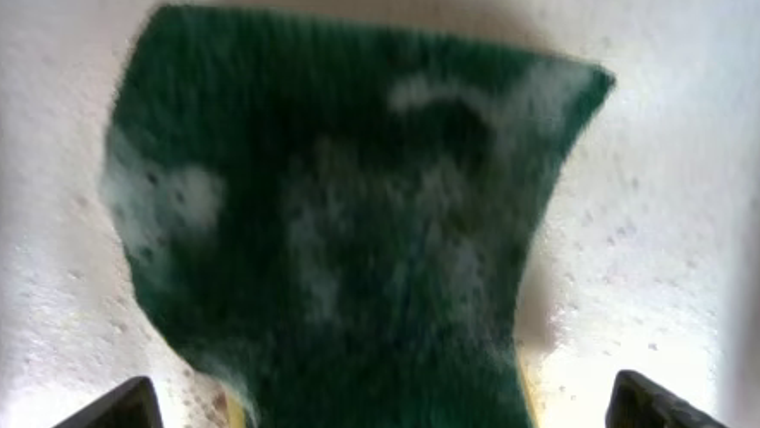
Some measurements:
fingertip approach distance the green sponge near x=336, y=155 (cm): 1.5
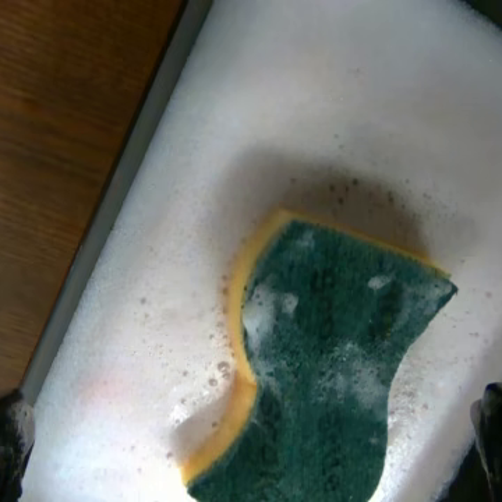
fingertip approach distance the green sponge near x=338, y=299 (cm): 6.1
